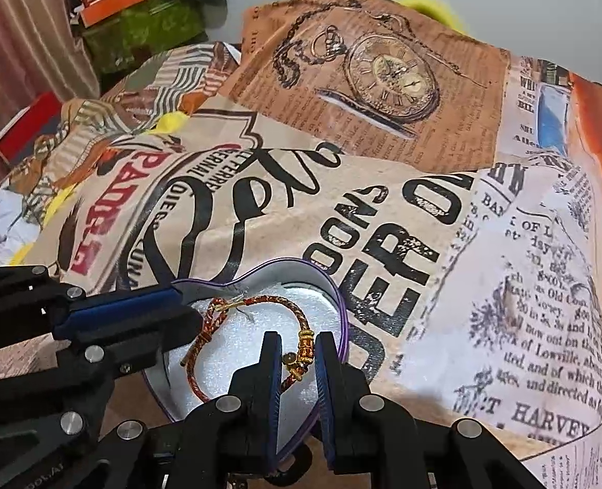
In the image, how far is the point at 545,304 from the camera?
14.6 centimetres

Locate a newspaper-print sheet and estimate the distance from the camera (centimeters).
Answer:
(534, 285), 15.6 centimeters

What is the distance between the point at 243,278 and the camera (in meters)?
0.15

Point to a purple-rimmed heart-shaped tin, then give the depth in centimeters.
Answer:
(328, 295), 14.4 centimeters

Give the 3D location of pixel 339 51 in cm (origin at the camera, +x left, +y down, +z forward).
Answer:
(-5.0, -24.3, 34.5)

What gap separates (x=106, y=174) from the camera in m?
0.23

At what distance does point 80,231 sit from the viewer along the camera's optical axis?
7.93 inches

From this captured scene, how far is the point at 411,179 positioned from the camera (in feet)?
0.67

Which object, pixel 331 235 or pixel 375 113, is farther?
pixel 375 113

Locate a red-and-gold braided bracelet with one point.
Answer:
(220, 331)

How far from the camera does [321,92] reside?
0.34m

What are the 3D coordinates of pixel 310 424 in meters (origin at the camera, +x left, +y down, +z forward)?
(-0.004, 0.074, 0.116)

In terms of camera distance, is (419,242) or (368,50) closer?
(419,242)

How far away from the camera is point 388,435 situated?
0.06 m

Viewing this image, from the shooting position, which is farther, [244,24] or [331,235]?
[244,24]

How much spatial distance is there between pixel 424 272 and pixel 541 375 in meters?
0.09

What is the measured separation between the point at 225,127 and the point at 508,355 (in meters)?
0.37

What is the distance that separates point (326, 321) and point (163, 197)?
14.3cm

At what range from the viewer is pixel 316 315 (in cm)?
14.3

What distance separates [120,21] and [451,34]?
123.6 cm
